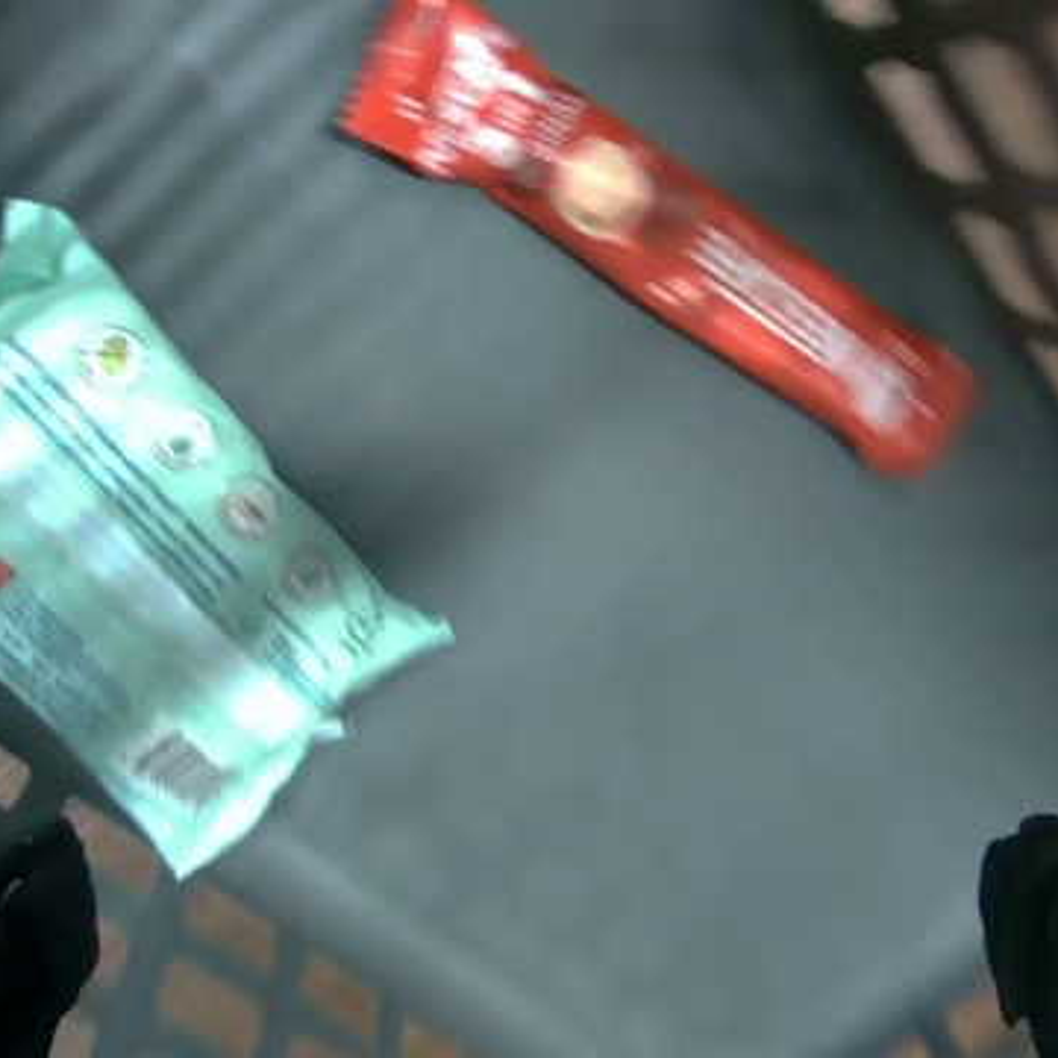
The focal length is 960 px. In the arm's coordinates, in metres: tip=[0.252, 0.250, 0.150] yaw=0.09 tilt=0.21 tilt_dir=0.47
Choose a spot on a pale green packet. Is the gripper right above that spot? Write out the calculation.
Pale green packet: at (36, 486)
Going straight down, the gripper lands at: (432, 463)
Gap right in the image ≈ -0.076 m
Gap up in the image ≈ 0.008 m (as if seen from straight overhead; perspective puts the point's pixel below the landing spot)
Image right, in the arm's axes = (cos(yaw), sin(yaw)) = (cos(0.09), sin(0.09)) = (0.996, 0.090)
Image up, in the arm's axes = (-sin(yaw), cos(yaw)) = (-0.090, 0.996)
Move = gap right × image right + gap up × image up = -0.076 × (0.996, 0.090) + 0.008 × (-0.090, 0.996) = (-0.076, 0.001) m
Target = tip + move = (0.252, 0.250) + (-0.076, 0.001) = (0.176, 0.251) m
Distance to move = √((-0.076)² + 0.001²) = 0.076 m
Lined up (within 0.02 m)? 0.076 ≥ 0.02, so no
